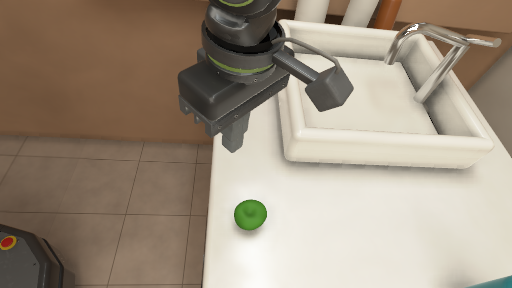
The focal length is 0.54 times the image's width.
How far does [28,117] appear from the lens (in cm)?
139.9

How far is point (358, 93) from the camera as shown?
678 mm

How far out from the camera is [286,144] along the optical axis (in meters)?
0.537

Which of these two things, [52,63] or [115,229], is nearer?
[52,63]

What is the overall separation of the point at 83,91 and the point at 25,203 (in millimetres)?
588

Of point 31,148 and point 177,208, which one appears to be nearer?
point 177,208

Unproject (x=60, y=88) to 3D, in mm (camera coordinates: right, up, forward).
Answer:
(-869, 247, 1254)

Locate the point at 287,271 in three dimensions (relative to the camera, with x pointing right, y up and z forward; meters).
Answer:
(0.049, -0.198, 0.437)

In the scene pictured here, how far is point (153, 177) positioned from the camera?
1.462 meters

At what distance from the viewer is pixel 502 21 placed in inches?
37.17

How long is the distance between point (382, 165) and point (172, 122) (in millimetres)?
1129

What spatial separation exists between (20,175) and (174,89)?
2.906 ft

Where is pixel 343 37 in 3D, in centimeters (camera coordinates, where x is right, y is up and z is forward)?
(22.6, 27.5, 72.8)

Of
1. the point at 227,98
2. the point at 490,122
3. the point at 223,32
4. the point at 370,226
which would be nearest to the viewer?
the point at 223,32

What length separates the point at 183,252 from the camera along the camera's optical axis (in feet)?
4.143

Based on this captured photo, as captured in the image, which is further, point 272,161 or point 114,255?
point 114,255

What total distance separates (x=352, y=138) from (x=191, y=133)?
45.73 inches

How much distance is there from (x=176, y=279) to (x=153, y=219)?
297 mm

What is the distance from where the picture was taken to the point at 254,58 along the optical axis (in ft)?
0.702

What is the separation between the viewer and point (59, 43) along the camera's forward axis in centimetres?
107.4

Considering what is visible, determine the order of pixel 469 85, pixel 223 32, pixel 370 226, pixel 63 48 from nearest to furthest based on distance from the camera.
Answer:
pixel 223 32 < pixel 370 226 < pixel 63 48 < pixel 469 85

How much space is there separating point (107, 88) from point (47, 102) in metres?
0.322

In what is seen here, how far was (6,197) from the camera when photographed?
1310 mm
